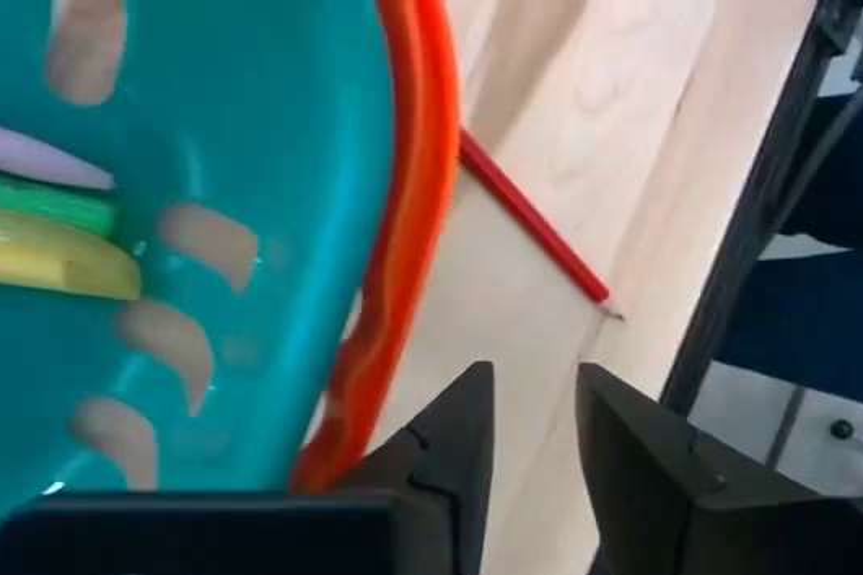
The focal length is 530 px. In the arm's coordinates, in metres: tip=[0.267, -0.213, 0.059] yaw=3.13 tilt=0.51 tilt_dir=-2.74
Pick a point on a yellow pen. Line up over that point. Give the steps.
Yellow pen: at (52, 263)
Where the gripper would land: (425, 327)
Offset right in the picture ≈ -0.092 m
Offset up in the picture ≈ 0.026 m
Picture right, in the arm's axes = (cos(yaw), sin(yaw)) = (cos(3.13), sin(3.13)) = (-1.000, 0.012)
Picture up, in the arm's axes = (-sin(yaw), cos(yaw)) = (-0.012, -1.000)
Move = offset right × picture right + offset up × picture up = -0.092 × (-1.000, 0.012) + 0.026 × (-0.012, -1.000) = (0.092, -0.027) m
Goal = tip + move = (0.267, -0.213) + (0.092, -0.027) = (0.359, -0.240) m
Length of the move = √(0.092² + (-0.027)²) = 0.096 m
Lined up before moving (within 0.02 m)? 0.096 ≥ 0.02, so no
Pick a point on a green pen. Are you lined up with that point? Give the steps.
Green pen: at (44, 199)
Where the gripper would land: (425, 327)
Offset right in the picture ≈ -0.093 m
Offset up in the picture ≈ 0.040 m
Picture right, in the arm's axes = (cos(yaw), sin(yaw)) = (cos(3.13), sin(3.13)) = (-1.000, 0.012)
Picture up, in the arm's axes = (-sin(yaw), cos(yaw)) = (-0.012, -1.000)
Move = offset right × picture right + offset up × picture up = -0.093 × (-1.000, 0.012) + 0.040 × (-0.012, -1.000) = (0.093, -0.041) m
Goal = tip + move = (0.267, -0.213) + (0.093, -0.041) = (0.360, -0.254) m
Length of the move = √(0.093² + (-0.041)²) = 0.102 m
Lined up (within 0.02 m)? 0.102 ≥ 0.02, so no
